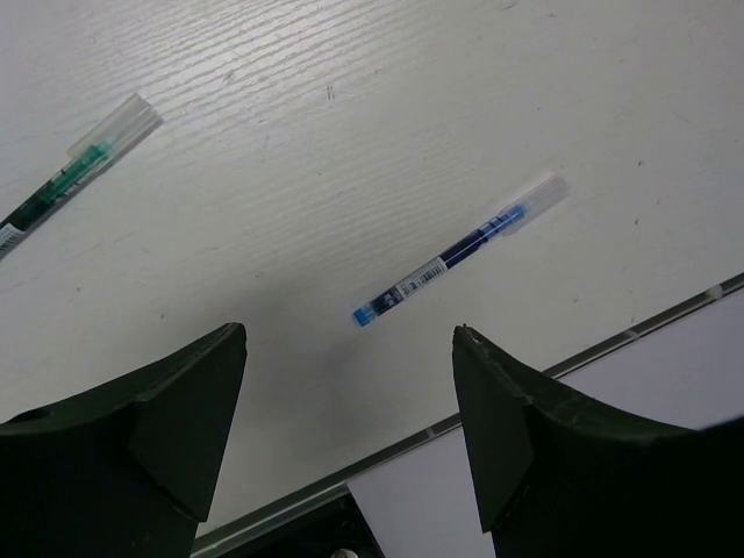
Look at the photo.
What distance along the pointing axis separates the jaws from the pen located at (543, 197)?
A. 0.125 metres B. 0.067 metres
A.
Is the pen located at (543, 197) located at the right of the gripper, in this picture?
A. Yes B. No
A.
